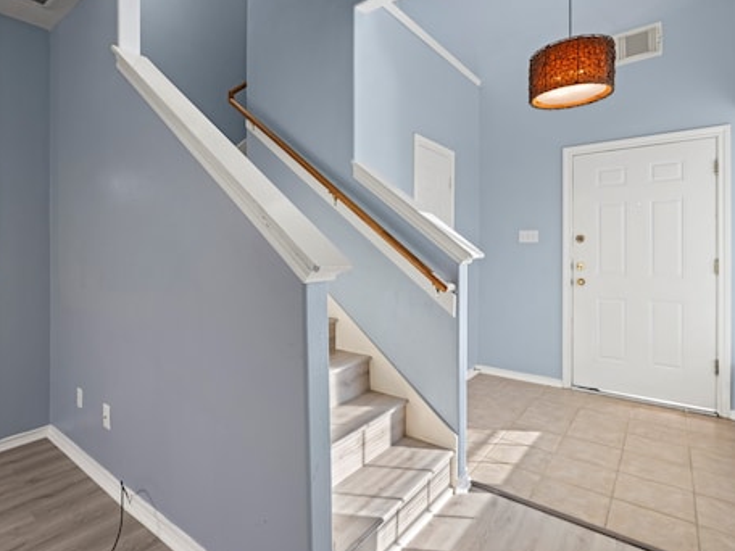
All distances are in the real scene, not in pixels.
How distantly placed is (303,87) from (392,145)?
71 cm

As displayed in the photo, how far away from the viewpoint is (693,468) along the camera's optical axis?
2772mm

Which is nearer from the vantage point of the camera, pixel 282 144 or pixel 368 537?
pixel 368 537

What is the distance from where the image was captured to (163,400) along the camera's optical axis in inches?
69.9

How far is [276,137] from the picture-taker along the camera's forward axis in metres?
2.86

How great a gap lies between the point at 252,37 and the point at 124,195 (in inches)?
73.2

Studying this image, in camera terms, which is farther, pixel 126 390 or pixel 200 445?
pixel 126 390

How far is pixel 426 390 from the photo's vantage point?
8.20 ft

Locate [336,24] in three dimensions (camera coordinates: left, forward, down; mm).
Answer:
(204, 2616, -1560)

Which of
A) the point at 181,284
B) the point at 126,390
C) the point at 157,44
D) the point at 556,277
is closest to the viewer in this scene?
the point at 181,284

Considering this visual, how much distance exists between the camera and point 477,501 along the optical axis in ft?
7.62

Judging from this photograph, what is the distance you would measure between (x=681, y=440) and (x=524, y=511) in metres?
1.54

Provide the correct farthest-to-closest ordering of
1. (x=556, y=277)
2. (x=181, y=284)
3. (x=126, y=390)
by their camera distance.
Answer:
(x=556, y=277) → (x=126, y=390) → (x=181, y=284)

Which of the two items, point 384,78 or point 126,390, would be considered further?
point 384,78

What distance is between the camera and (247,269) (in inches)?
55.5

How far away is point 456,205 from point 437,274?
1.66 meters

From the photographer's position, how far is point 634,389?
3894 mm

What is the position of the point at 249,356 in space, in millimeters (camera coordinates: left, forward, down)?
(399, 1430, 266)

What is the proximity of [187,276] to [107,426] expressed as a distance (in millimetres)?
1091

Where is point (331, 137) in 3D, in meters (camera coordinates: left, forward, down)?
(0.24, 2.73, -0.88)

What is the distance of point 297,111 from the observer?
2877 millimetres

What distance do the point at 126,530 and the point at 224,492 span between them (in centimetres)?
70

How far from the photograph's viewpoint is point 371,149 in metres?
2.77
